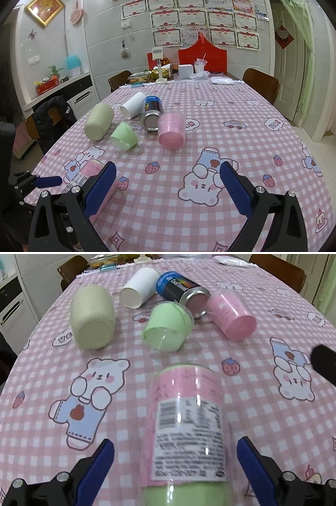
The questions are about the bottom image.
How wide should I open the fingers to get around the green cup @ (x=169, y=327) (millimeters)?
57
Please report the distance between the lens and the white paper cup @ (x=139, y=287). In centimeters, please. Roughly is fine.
29
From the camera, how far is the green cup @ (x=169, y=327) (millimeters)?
204
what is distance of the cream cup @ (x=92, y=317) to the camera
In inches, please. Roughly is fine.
8
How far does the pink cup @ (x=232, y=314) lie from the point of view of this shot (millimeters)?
225
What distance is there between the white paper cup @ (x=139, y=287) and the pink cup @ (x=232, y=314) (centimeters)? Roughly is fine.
19
